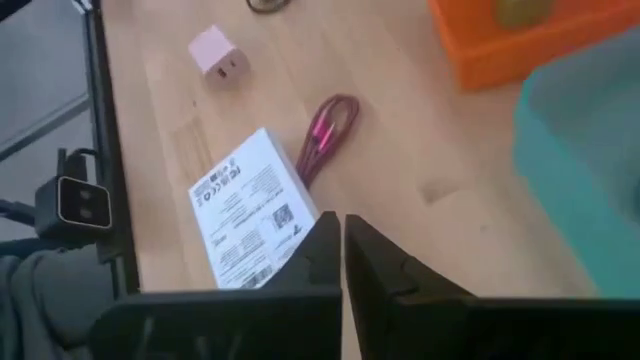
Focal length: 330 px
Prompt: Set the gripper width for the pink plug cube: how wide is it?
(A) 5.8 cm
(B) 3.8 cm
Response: (B)

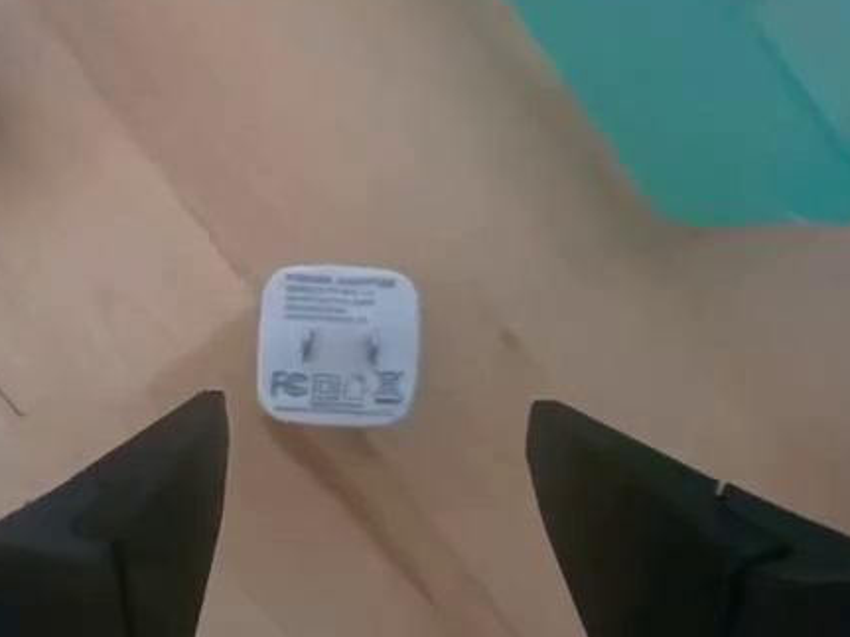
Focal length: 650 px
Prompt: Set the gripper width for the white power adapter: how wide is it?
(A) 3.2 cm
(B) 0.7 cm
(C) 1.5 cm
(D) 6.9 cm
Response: (A)

